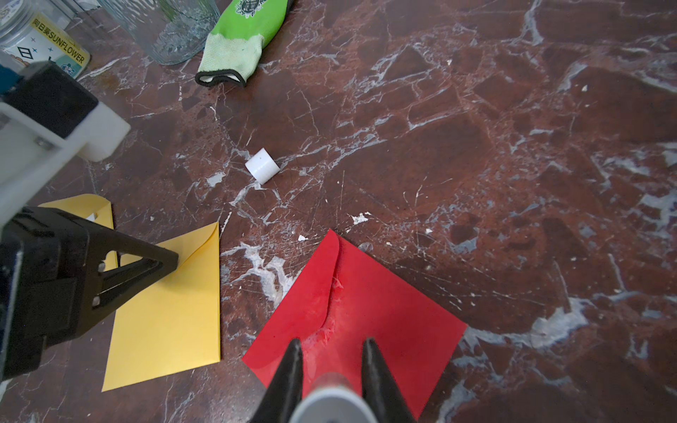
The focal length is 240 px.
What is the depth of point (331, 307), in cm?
16.9
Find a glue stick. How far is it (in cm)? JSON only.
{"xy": [332, 400], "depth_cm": 6.7}
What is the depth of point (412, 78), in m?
0.230
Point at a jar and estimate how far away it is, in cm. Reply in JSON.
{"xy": [55, 51], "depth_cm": 38.4}
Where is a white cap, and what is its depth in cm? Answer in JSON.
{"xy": [263, 166], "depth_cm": 21.2}
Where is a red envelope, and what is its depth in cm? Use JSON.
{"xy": [385, 311], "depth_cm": 16.2}
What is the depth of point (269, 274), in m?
0.195
